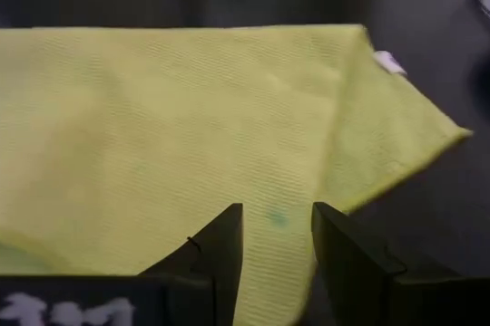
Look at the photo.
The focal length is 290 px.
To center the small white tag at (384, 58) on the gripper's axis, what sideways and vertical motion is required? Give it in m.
0.085 m to the right / 0.053 m up

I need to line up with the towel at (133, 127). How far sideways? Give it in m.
0.075 m to the left

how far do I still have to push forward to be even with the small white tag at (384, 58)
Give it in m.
0.124 m

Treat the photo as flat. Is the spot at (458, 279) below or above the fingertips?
below

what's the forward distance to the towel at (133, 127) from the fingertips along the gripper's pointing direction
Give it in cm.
6.5 cm

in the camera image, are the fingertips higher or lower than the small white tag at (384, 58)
lower

